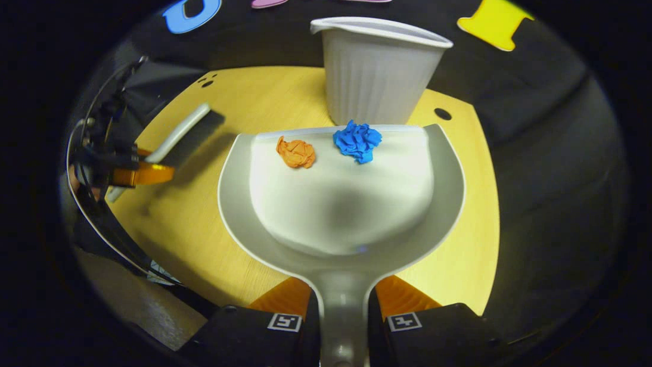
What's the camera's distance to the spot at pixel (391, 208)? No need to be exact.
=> 16 centimetres
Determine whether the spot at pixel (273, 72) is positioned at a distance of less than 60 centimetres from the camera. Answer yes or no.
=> Yes
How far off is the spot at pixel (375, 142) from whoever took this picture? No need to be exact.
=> 18 centimetres
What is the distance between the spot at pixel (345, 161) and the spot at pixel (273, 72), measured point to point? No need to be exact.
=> 46 centimetres
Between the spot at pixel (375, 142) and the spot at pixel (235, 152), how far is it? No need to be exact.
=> 14 centimetres
